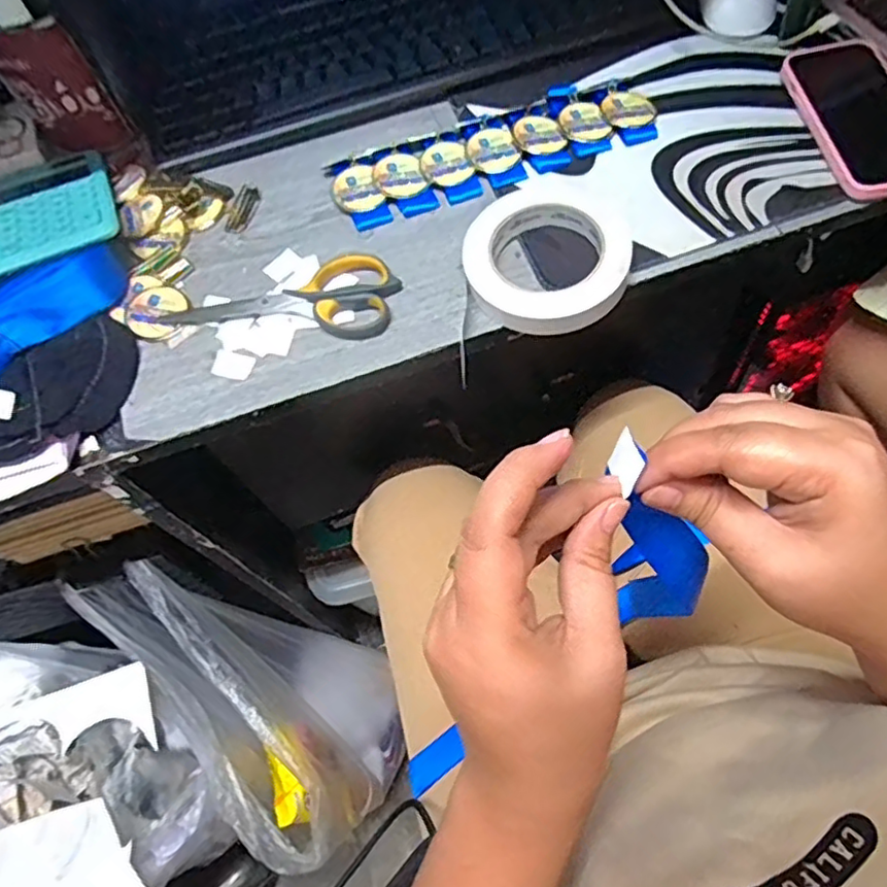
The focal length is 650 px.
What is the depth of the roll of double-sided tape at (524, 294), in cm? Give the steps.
Edge pixels: (462, 256), (632, 256)
Real size: about 11.9 cm
Size in pixels = 632 - 462 = 170 px
Depth = focal length * real size / size in pixels = 650 * 11.9 / 170 = 45.5 cm
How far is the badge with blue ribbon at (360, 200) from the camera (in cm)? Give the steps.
Edge pixels: (343, 161), (372, 229)
Real size: about 5.6 cm
Size in pixels = sqrt((372 - 343)^2 + (229 - 161)^2) = 74 px
Depth = focal length * real size / size in pixels = 650 * 5.6 / 74 = 49.2 cm
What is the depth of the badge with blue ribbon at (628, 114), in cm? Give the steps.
Edge pixels: (600, 109), (656, 109)
Real size: about 4.4 cm
Size in pixels = 656 - 600 = 56 px
Depth = focal length * real size / size in pixels = 650 * 4.4 / 56 = 51.1 cm
